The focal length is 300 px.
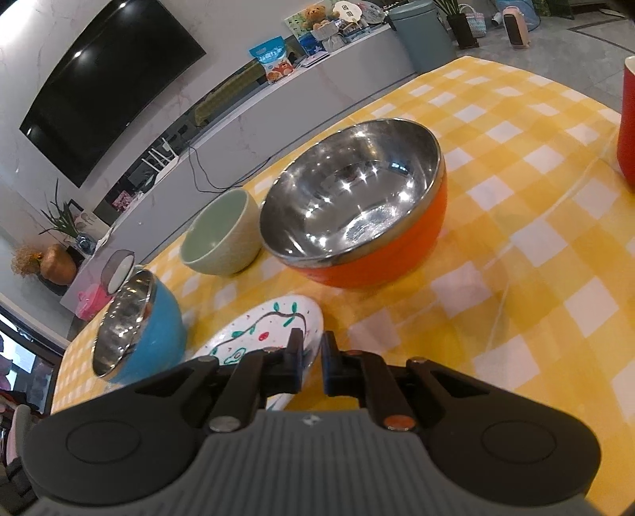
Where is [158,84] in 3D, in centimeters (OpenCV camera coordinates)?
(-81.3, -95.4, 118.5)

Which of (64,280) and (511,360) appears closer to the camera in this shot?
(511,360)

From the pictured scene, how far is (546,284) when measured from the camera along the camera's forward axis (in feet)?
0.433

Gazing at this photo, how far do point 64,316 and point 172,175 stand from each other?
1.814 metres

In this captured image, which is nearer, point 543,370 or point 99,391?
point 543,370

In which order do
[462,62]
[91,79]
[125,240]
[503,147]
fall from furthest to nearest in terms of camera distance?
[125,240]
[91,79]
[462,62]
[503,147]

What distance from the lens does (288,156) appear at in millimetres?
404

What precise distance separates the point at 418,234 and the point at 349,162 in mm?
89

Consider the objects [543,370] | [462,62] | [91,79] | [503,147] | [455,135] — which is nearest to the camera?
[543,370]

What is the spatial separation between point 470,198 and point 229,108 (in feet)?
5.396

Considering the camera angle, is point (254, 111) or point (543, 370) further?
point (254, 111)

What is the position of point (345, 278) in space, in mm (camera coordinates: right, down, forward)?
(16, 6, 157)

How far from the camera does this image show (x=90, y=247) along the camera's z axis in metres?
1.650

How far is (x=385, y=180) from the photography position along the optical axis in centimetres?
19.3

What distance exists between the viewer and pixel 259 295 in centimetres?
26.0

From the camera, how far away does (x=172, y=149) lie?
4.961 ft

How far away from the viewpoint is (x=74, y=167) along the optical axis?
1.331 m

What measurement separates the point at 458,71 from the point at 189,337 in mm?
485

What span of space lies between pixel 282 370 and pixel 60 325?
2.901 metres

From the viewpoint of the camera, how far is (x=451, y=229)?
0.627 feet

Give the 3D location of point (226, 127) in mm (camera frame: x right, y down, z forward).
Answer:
(-433, -695, 1320)

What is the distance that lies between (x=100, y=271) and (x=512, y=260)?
2.256 meters

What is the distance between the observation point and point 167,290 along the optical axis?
0.265 meters
